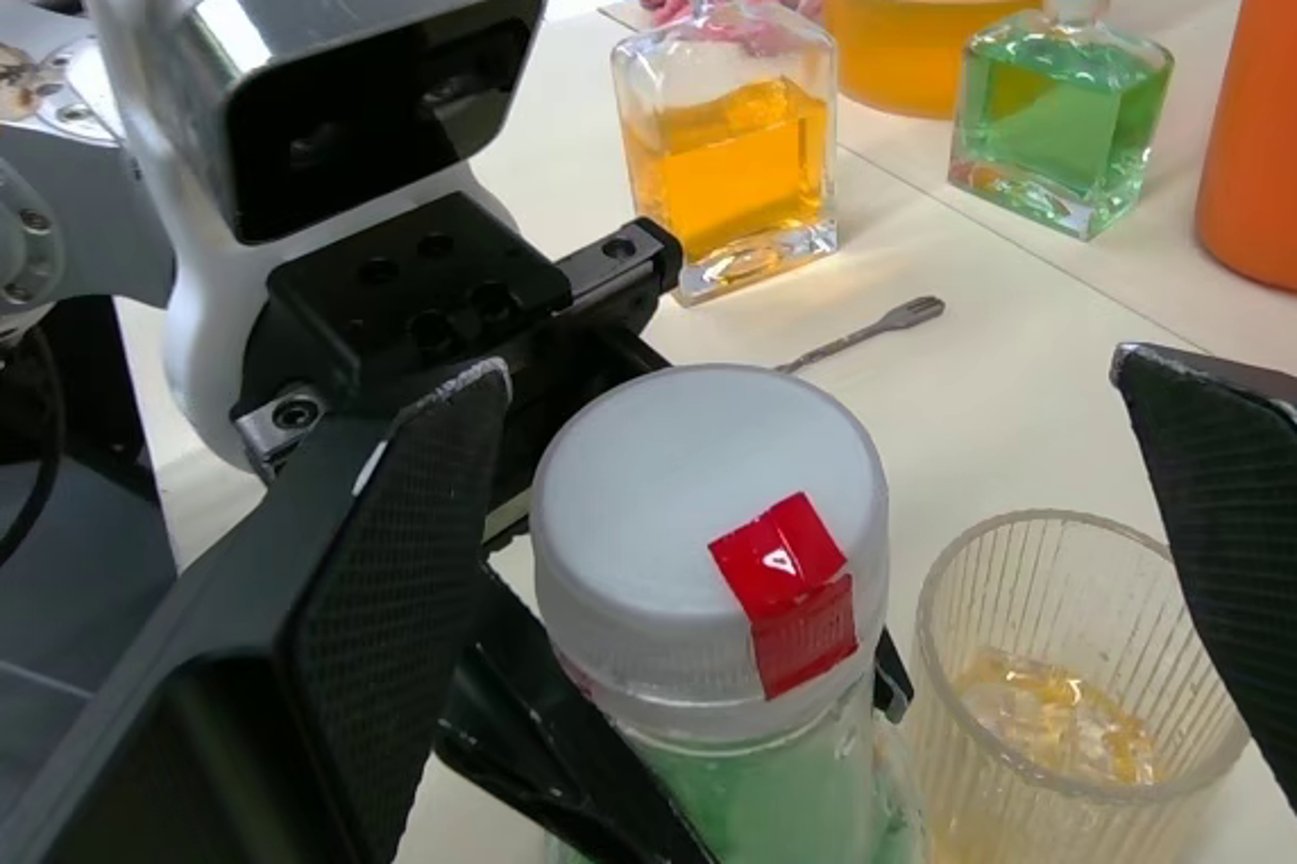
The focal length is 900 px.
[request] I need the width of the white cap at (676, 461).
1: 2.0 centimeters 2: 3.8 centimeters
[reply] 2
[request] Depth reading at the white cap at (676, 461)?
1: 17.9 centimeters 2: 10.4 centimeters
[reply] 2
